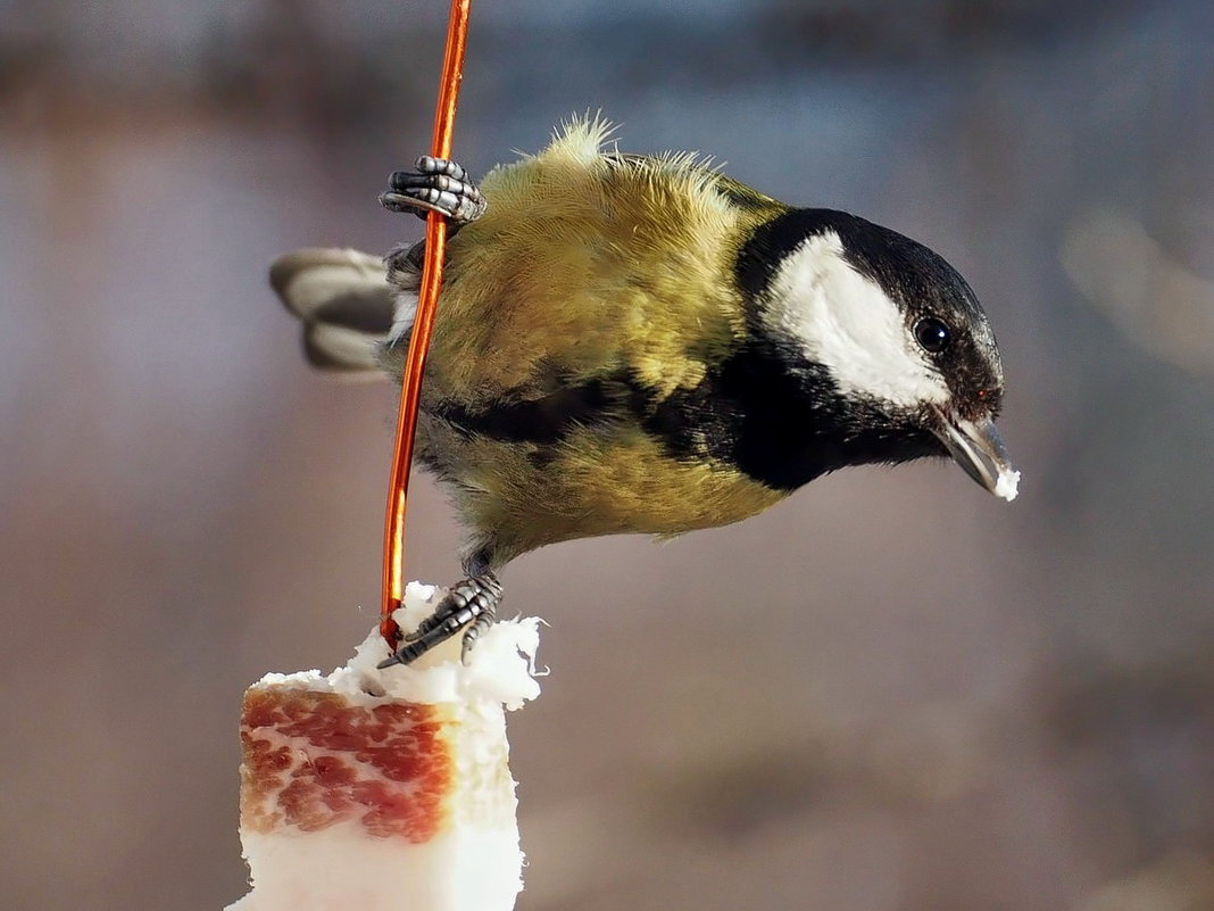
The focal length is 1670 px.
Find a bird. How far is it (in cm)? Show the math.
Position in the image: (647, 347)
Edges: (307, 341), (999, 359)
Apparent size = √((999 − 307)² + (359 − 341)²) = 692 px
True size ≈ 6.8 cm
Distance = focal length × true size ÷ apparent size = 1670 × 6.8 ÷ 692 = 16.4 cm
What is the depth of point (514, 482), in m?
0.174
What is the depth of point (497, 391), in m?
0.170
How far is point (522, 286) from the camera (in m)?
0.168
